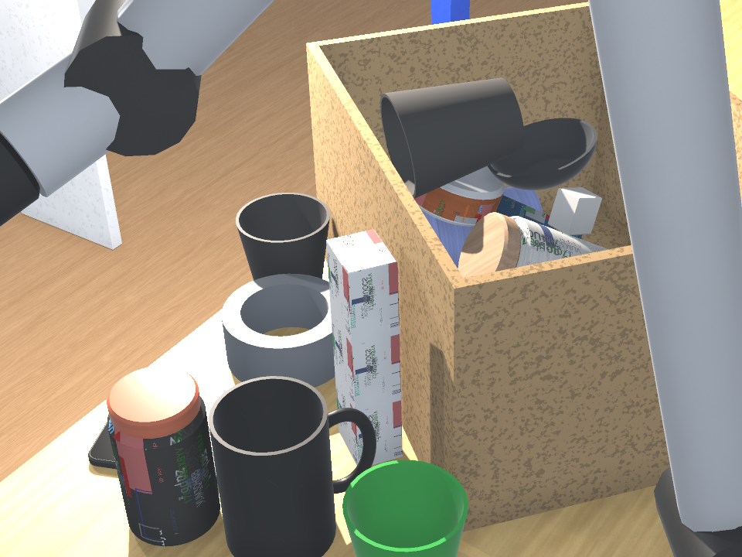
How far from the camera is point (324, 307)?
103.0 centimetres

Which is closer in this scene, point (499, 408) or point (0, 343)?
point (499, 408)

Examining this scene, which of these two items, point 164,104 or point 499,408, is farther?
point 499,408

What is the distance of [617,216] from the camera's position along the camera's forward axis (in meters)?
1.167

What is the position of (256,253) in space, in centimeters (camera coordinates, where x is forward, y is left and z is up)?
(105.1, 10.3, 2.3)

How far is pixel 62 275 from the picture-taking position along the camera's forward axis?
2679mm

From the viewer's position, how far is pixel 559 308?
0.761 m

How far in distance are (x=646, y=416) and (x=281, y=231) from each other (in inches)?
16.57

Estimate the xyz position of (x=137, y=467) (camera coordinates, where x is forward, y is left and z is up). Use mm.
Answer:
(803, 161, -130)

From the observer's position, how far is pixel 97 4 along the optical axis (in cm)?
54.0

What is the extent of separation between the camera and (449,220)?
3.329 feet

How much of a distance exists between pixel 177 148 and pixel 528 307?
251.7 centimetres

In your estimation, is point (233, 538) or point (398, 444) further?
point (398, 444)

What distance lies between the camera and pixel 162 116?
0.519 meters

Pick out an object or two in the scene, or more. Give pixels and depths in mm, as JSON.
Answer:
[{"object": "bowl", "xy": [548, 155], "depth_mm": 1070}, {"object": "mug", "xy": [284, 482], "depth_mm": 780}]

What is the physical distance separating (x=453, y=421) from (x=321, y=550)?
0.465 feet

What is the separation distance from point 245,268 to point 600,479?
1.873m

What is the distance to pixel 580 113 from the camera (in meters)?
1.158
